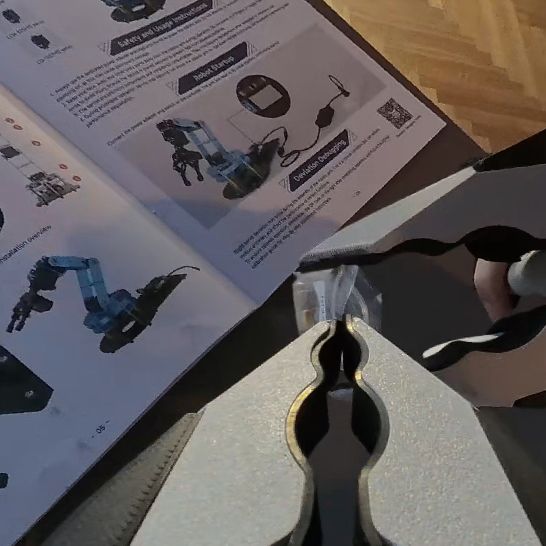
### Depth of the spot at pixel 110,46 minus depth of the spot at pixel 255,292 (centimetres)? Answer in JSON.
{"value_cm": 6.4}

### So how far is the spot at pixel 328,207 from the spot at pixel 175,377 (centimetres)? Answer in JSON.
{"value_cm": 14.5}

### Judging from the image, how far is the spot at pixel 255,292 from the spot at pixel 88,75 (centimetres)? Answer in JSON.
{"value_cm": 16.1}

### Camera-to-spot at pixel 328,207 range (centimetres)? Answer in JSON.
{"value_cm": 30.9}

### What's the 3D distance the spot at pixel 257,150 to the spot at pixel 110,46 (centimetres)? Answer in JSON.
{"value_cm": 10.4}

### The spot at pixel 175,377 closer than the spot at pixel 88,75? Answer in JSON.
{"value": true}

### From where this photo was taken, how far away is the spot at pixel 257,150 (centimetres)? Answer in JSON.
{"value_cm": 32.0}

